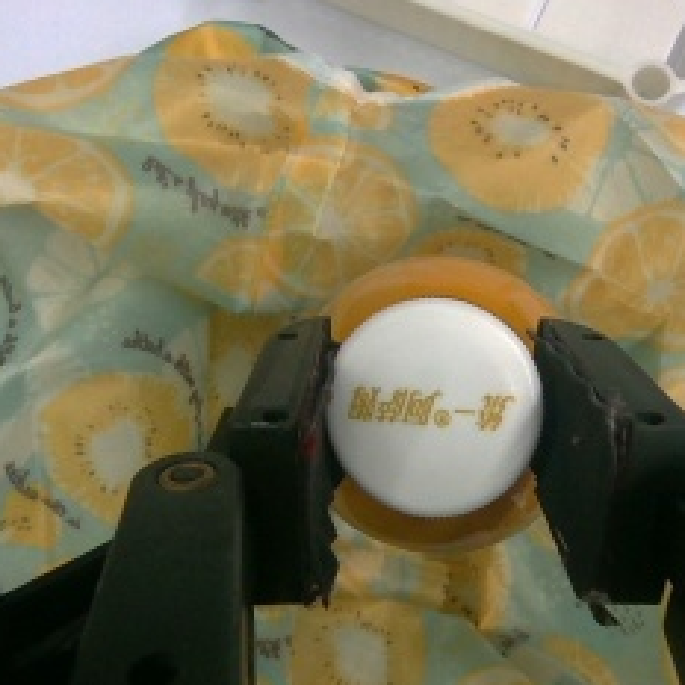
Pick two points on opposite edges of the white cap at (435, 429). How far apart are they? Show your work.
True size ≈ 3.2 cm
Endpoints: (435, 299), (435, 515)
Size in the image = 515 − 299 = 216 px
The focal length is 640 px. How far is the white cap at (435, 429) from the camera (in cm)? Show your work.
Depth = focal length × true size ÷ size in the image = 640 × 3.2 ÷ 216 = 9.5 cm
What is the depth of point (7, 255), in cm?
17.5
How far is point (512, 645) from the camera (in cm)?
17.8
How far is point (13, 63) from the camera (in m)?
0.279
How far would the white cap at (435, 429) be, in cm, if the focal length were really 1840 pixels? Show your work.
Depth = focal length × true size ÷ size in the image = 1840 × 3.2 ÷ 216 = 27.3 cm
